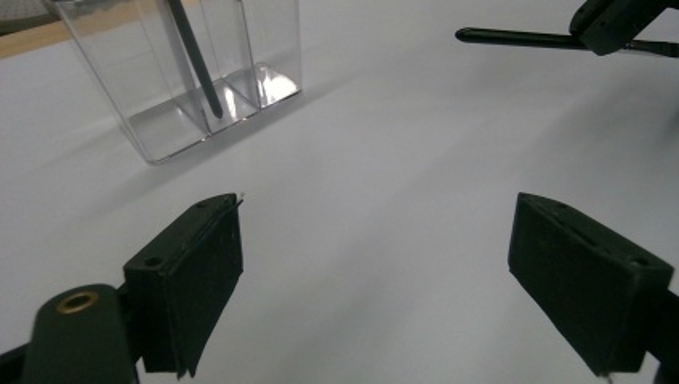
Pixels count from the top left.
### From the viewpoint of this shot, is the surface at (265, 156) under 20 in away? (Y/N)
Y

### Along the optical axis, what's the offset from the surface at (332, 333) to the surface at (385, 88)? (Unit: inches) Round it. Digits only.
5

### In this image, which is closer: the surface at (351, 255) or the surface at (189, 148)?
surface at (351, 255)

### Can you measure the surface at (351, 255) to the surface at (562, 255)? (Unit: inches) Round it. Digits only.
5

